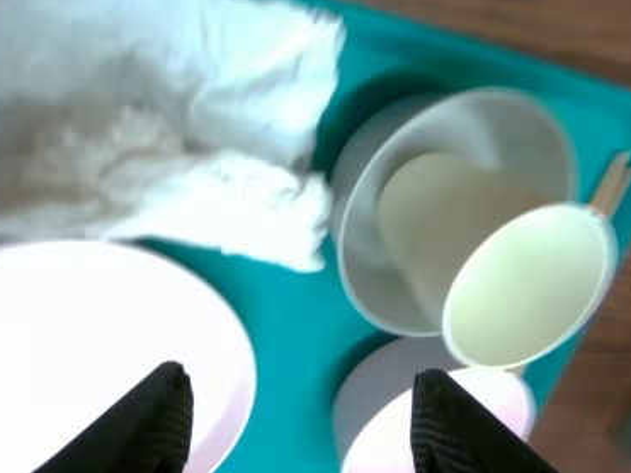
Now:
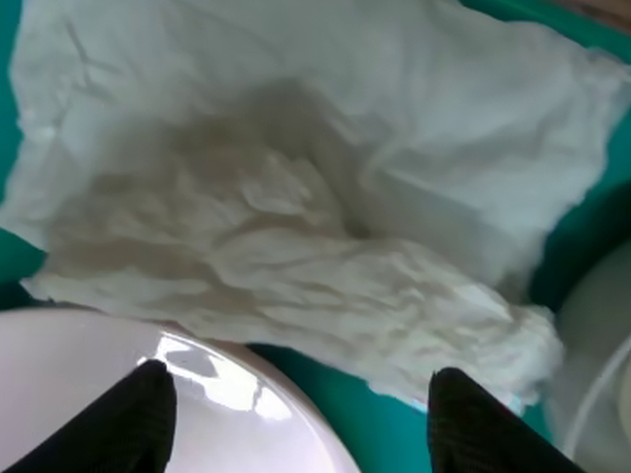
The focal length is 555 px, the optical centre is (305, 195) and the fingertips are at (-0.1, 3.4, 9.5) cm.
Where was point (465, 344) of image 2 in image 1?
[275, 206]
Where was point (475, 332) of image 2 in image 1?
[280, 197]
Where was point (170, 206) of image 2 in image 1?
[65, 155]
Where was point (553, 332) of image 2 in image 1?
[326, 186]
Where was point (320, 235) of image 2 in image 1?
[169, 156]
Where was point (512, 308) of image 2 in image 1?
[301, 177]
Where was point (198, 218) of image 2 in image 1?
[85, 160]
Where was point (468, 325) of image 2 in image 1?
[275, 194]
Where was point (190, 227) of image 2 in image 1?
[81, 167]
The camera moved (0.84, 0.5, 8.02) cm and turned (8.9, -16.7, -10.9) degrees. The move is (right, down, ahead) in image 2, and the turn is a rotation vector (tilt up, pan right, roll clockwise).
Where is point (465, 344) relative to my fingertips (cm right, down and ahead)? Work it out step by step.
In image 1: (275, 206)
Lens distortion: small
With the camera's turn undone = (275, 206) rotated by (-8.9, 16.7, 10.9) degrees = (429, 305)
Shift in y = 305 - 344 = -39 px
Pixels from centre = 305 - 195 = 110 px
Depth = (focal length * move down - pixels from centre * move ahead) / shift = (555 * 0.5 - 110 * 8.02) / (-39) = (277.5 - 882.2) / (-39) = -604.7 / (-39) = 15.5 cm
Right of the camera = (x - centre x) * depth / focal length = (465 - 305) * 15.5 / 555 = 4.5 cm
Down from the camera = (y - centre y) * depth / focal length = (344 - 195) * 15.5 / 555 = 4.2 cm
From the fingertips = (right, down, depth) - fingertips = (4.5, 4.2, 15.5) - (-0.1, 3.4, 9.5) = (4.6, 0.8, 6.0) cm
Between the fingers? no
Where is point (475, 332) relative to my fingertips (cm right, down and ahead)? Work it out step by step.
In image 1: (280, 197)
Lens distortion: small
With the camera's turn undone = (280, 197) rotated by (-8.9, 16.7, 10.9) degrees = (436, 296)
Shift in x = 436 - 475 = -39 px
Pixels from centre = 436 - 305 = 131 px
Depth = (focal length * move right - pixels from centre * move ahead) / shift = (555 * 0.84 - 131 * 8.02) / (-39) = (466.2 - 1050.62) / (-39) = -584.42 / (-39) = 15.0 cm
Right of the camera = (x - centre x) * depth / focal length = (475 - 305) * 15.0 / 555 = 4.6 cm
Down from the camera = (y - centre y) * depth / focal length = (332 - 195) * 15.0 / 555 = 3.7 cm
From the fingertips = (right, down, depth) - fingertips = (4.6, 3.7, 15.0) - (-0.1, 3.4, 9.5) = (4.7, 0.3, 5.5) cm
Between the fingers? no
